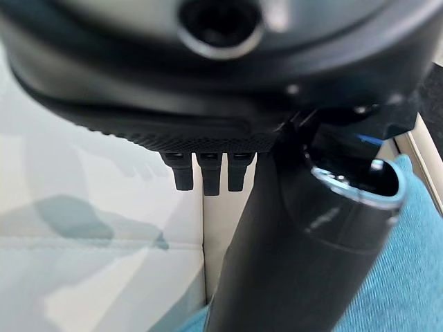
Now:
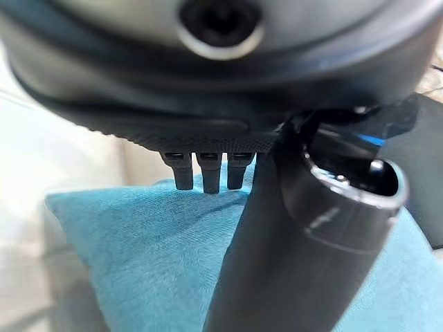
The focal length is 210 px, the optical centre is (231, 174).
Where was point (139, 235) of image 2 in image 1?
hidden
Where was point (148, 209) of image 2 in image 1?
hidden
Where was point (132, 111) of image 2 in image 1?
on the gripper
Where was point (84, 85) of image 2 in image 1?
on the gripper
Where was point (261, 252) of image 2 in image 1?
on the gripper
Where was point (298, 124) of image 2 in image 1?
on the gripper
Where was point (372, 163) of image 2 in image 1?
on the gripper
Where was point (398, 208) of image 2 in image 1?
on the gripper
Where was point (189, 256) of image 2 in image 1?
hidden
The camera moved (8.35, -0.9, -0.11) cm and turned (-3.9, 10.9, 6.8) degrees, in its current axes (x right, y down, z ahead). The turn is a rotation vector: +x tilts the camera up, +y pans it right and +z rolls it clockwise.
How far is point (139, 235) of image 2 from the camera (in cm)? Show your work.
Match in image 1: hidden, so can't triangulate
Depth ≈ 15.1 cm
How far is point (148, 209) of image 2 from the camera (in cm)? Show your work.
Match in image 1: hidden, so can't triangulate
Depth ≈ 15.7 cm
